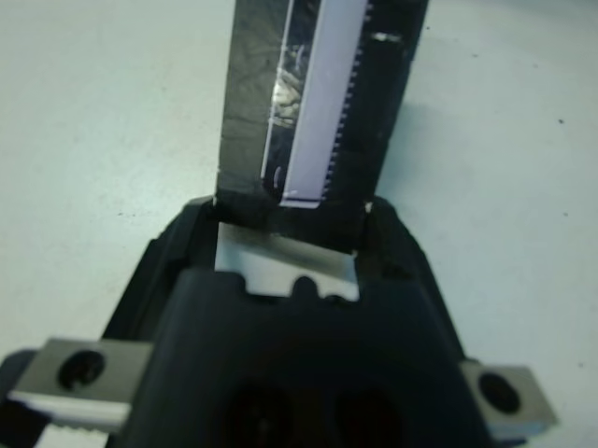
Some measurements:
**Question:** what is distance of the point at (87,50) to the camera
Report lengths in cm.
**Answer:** 16.3cm

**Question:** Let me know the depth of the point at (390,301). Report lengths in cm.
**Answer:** 5.6cm

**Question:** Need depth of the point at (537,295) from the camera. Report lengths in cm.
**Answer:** 11.7cm

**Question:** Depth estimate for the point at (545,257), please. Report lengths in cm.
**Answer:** 12.3cm

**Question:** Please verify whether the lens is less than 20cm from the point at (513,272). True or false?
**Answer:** true

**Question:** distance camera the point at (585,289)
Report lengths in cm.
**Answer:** 11.9cm

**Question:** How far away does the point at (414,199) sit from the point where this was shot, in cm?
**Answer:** 13.0cm

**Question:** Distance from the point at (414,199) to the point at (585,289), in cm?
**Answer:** 8.5cm

